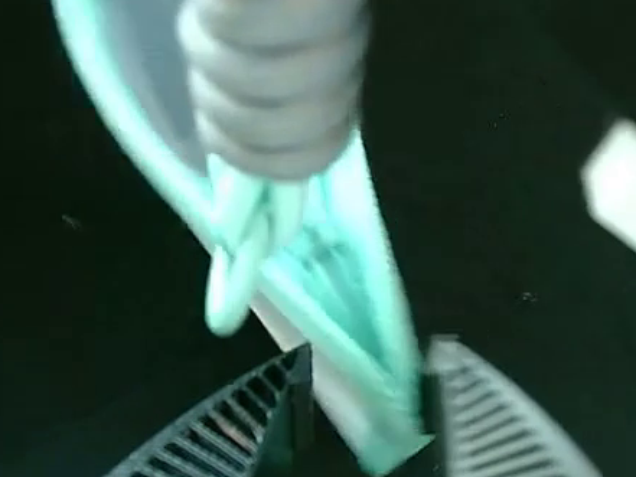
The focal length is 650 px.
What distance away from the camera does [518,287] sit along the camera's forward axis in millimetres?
306

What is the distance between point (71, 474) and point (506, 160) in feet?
0.837

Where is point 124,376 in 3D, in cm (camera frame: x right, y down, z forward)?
(-9.1, 6.6, 31.7)

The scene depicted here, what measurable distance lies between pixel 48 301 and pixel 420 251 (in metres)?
0.184

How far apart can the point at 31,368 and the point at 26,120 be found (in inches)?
5.00

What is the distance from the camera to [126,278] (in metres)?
0.330

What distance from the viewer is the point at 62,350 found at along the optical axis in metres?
0.324

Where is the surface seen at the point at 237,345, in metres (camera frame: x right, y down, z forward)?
(-0.039, 0.051, 0.315)

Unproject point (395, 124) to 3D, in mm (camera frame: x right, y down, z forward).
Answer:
(40, -58, 331)

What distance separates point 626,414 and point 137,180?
0.263 meters

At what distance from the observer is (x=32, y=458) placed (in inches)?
12.31

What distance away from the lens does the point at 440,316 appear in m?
0.306

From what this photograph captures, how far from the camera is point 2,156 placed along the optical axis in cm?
35.1

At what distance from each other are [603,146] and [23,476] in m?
0.318

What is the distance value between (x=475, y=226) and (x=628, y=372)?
98 mm

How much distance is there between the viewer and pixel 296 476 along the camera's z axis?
0.299 m

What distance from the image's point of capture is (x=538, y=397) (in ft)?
0.964

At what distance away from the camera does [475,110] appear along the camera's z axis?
32.8 cm
